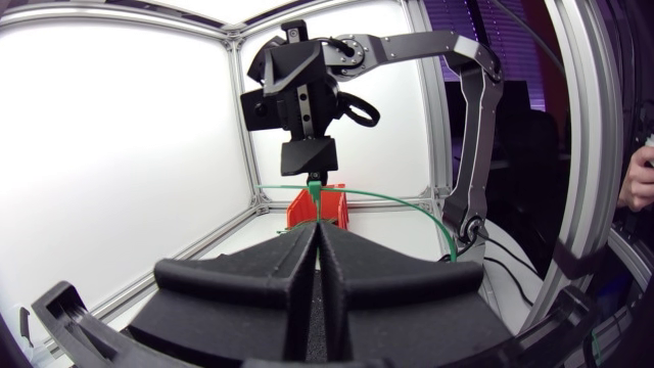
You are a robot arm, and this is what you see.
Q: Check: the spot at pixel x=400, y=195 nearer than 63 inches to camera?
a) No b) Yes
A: b
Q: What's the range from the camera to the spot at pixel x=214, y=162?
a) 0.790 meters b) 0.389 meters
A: a
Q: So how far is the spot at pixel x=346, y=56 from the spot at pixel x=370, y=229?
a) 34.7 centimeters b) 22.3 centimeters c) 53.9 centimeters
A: c
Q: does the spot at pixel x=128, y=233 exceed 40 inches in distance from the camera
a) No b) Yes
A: a
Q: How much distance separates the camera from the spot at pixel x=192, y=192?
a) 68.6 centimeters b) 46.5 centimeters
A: a
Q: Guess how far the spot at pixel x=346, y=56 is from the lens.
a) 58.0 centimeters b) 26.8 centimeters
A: b
